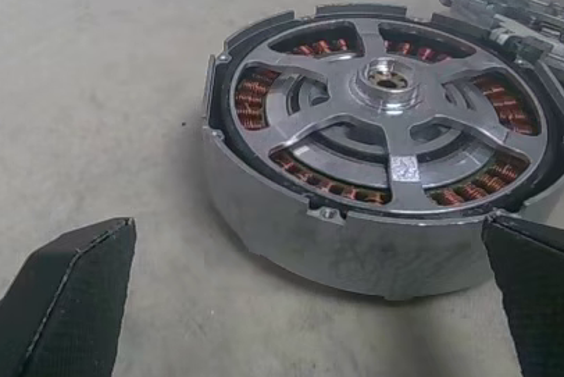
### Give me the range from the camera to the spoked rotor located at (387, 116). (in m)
Roughly 0.123 metres from the viewpoint.

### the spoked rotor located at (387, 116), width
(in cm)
7.8 centimetres

